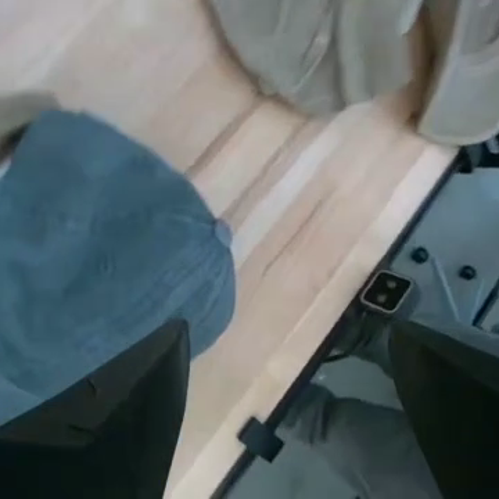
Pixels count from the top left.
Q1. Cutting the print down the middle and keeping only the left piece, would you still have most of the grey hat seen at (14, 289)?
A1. yes

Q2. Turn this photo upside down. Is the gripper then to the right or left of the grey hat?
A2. left

